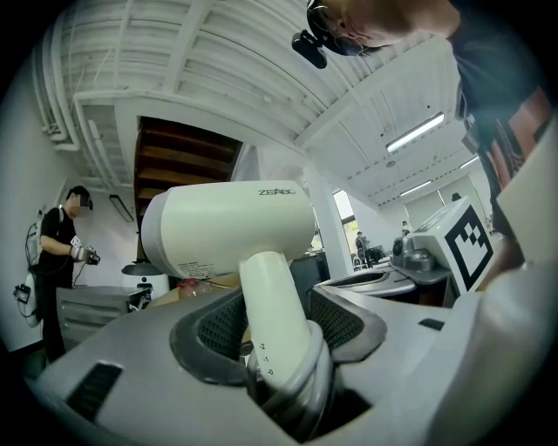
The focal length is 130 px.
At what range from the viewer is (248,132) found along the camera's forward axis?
130.9 centimetres

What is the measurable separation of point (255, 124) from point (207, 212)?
1650 mm

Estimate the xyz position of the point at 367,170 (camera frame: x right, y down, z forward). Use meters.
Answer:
(2.094, -1.243, 2.681)

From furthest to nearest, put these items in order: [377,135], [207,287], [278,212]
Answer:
[377,135] → [207,287] → [278,212]

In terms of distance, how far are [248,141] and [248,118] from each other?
10.91 inches

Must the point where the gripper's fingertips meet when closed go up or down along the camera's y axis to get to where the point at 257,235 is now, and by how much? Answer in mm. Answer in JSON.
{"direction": "up", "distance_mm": 44}

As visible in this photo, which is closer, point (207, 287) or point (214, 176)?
point (207, 287)

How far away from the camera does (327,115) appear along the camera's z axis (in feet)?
4.43

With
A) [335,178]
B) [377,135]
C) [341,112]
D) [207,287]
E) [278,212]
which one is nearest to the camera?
[278,212]

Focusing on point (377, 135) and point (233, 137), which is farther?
point (377, 135)

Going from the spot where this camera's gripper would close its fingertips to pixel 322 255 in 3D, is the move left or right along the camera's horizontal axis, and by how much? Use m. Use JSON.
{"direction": "right", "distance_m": 0.580}

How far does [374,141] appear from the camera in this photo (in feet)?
6.15

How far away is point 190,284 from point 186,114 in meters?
1.54

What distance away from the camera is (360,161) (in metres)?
2.41

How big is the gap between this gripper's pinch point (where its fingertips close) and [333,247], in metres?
1.63

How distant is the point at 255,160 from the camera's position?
148.5 centimetres

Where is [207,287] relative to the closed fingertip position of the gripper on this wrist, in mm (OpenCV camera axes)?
(-530, 415, 712)

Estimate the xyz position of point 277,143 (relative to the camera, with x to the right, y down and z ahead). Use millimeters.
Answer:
(-25, -1003, 1520)

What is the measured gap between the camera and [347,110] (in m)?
1.19

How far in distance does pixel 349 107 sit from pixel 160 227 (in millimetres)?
1957

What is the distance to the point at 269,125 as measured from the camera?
4.737ft

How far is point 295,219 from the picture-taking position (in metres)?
0.09

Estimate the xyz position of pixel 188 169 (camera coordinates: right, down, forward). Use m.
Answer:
(-1.193, -0.696, 1.459)

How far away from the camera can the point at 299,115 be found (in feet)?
4.67

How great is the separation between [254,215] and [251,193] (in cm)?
1.7

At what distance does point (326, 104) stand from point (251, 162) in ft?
4.04
